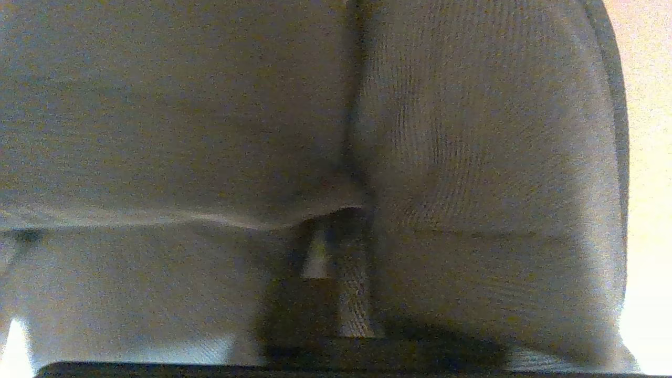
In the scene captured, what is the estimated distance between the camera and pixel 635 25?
0.162 metres
